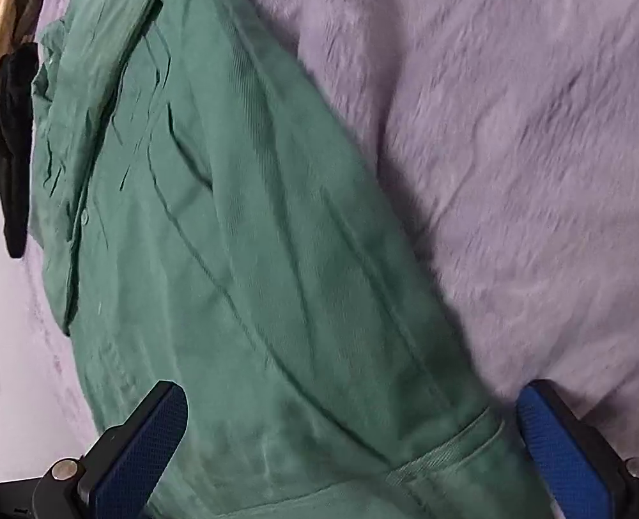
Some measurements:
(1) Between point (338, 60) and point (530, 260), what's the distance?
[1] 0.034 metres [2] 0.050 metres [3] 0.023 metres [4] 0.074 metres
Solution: 4
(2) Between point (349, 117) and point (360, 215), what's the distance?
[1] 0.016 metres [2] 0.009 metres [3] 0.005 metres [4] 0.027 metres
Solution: 4
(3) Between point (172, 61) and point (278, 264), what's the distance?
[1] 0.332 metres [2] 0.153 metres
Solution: 2
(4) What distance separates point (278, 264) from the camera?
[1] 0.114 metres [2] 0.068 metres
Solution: 1
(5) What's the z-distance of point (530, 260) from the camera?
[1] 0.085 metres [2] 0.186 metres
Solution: 1
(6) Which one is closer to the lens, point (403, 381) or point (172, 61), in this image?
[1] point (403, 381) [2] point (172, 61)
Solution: 1
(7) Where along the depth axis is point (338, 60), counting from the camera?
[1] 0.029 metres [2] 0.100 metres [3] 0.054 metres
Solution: 2
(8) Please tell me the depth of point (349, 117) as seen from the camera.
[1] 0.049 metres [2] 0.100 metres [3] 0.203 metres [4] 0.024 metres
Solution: 2
